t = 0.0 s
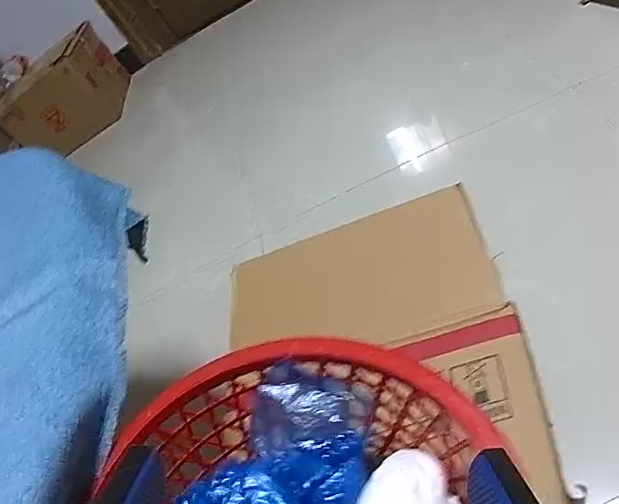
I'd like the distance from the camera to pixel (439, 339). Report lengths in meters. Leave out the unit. 0.39
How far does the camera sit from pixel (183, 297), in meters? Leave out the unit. 1.30
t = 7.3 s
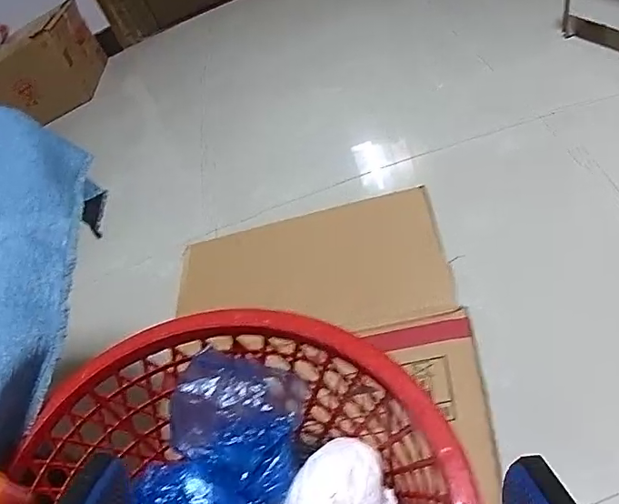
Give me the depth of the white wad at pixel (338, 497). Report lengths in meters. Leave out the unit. 0.24
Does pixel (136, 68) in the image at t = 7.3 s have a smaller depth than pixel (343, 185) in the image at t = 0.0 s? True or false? false
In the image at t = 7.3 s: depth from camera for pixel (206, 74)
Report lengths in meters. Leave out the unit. 1.93
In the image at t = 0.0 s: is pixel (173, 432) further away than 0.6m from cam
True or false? false
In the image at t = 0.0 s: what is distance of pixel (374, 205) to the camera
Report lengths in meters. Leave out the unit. 1.19
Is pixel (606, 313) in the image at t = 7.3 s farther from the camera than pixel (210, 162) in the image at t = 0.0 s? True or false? false
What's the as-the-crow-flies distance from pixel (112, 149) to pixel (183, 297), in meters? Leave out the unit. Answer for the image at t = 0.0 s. 1.06
